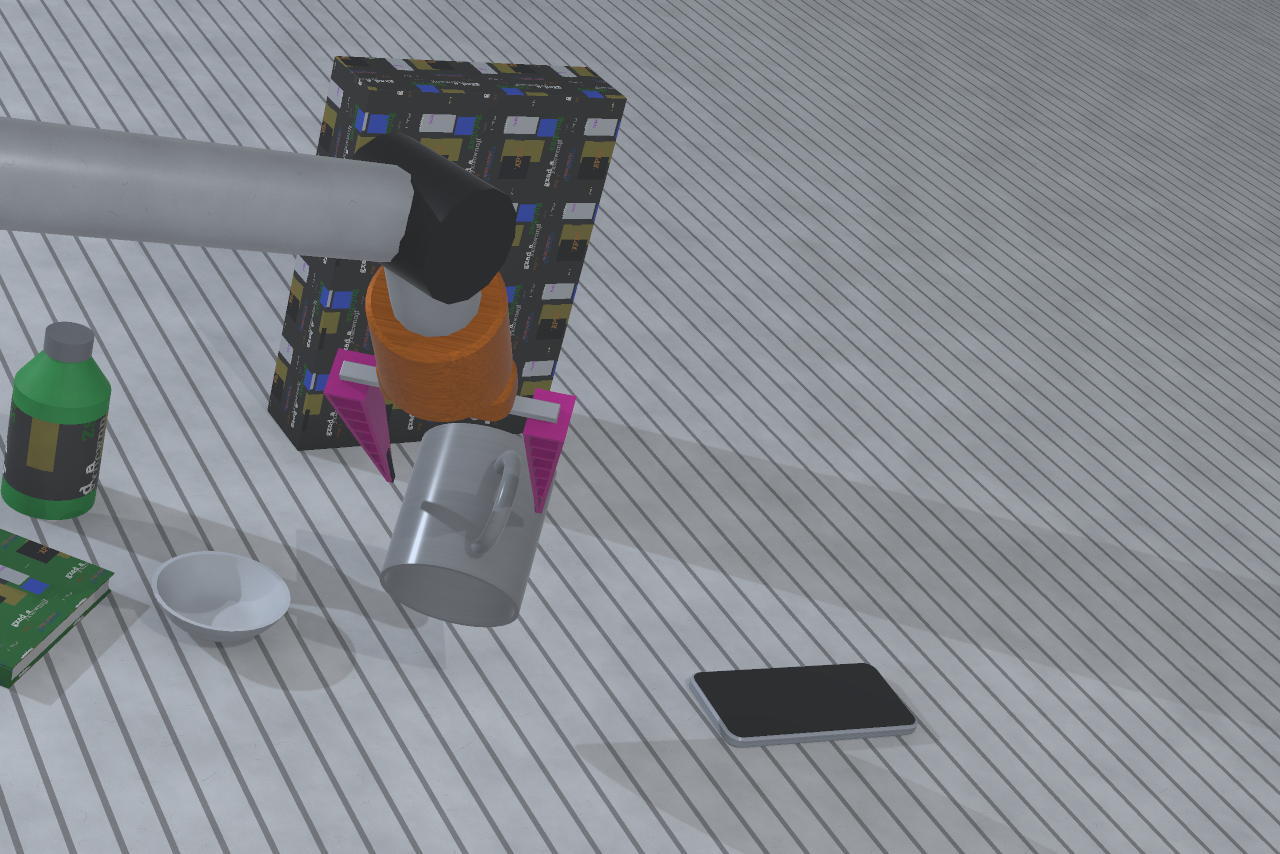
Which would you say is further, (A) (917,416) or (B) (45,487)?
(A) (917,416)

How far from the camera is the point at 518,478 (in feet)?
3.756

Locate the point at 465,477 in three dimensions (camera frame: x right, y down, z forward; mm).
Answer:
(-102, 30, 1175)

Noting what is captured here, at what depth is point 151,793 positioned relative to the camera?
109.9 cm

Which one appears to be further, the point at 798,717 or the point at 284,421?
the point at 284,421

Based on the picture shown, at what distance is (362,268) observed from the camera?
139.6cm

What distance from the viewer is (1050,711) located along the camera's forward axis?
140.4 cm

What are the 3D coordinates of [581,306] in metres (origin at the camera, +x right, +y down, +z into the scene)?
(-0.052, -0.107, 1.791)

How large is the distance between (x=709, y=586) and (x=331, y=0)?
1.182 meters

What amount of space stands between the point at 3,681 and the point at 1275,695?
0.913 m

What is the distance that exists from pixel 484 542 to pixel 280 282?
61.2 cm

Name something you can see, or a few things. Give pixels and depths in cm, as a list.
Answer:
- bottle [56,427]: 126.6 cm
- bowl [220,595]: 126.7 cm

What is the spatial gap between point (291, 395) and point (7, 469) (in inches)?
8.97

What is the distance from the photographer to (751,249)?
2.011 m

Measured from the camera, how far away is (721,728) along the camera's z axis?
1277mm

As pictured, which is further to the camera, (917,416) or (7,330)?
(917,416)

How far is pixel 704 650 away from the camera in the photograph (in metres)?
1.360

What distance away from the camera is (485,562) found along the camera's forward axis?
1.156m
